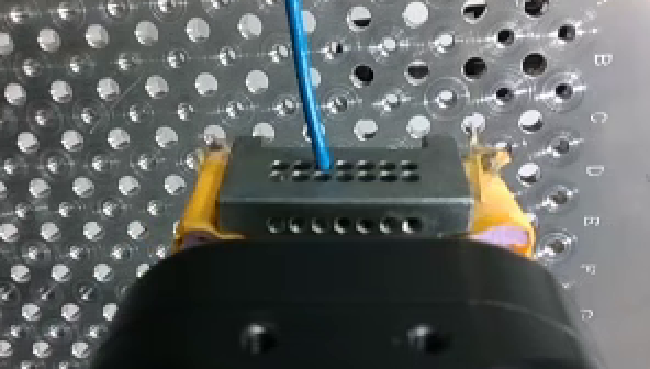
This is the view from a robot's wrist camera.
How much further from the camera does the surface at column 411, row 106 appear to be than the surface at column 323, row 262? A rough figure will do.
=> 0.16 meters.
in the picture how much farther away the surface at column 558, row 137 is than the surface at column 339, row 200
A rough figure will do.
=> 0.13 meters.
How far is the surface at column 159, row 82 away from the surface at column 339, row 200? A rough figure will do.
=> 0.17 meters.
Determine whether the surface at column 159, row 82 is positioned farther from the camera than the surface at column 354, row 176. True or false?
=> True.
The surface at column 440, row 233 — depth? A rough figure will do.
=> 0.11 meters.
